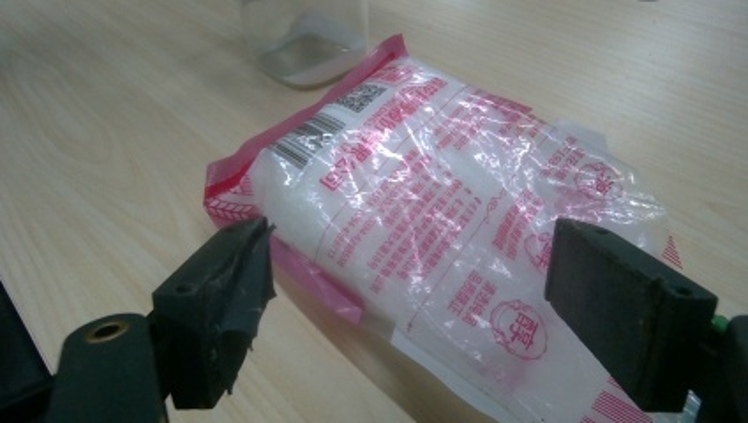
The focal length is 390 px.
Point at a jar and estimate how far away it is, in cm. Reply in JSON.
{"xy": [304, 34], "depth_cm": 23.5}
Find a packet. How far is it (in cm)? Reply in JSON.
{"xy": [413, 182], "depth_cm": 14.6}
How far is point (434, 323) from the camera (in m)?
0.13
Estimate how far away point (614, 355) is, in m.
0.07
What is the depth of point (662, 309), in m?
0.06
